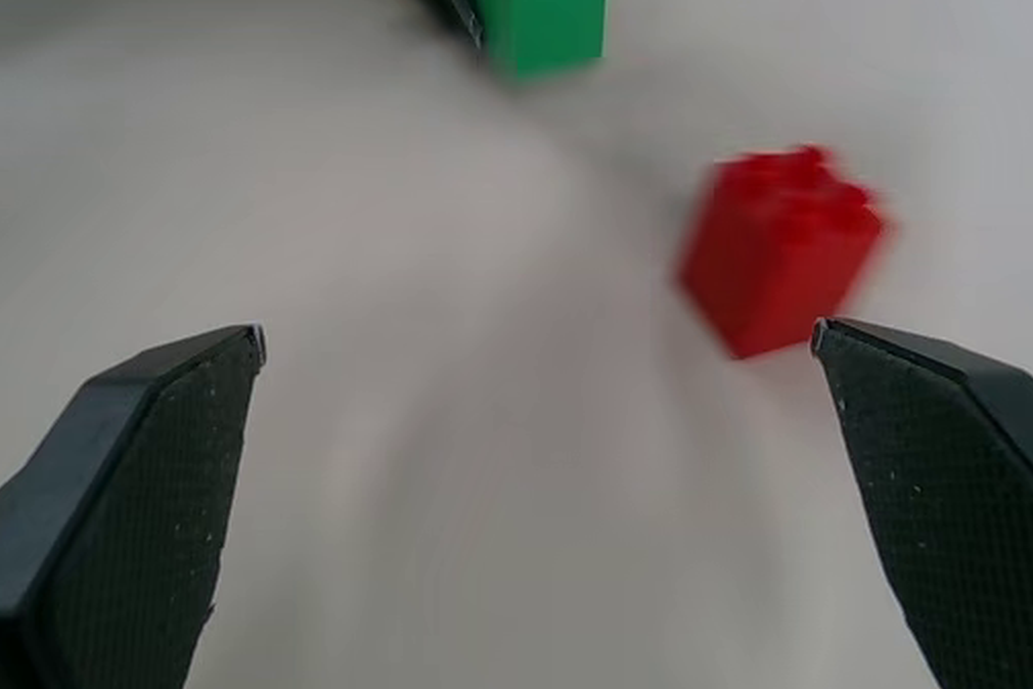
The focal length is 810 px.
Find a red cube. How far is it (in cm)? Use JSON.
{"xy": [788, 234], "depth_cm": 17.5}
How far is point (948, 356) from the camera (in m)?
0.08
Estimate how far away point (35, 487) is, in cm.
6.2
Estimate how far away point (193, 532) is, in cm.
7.9
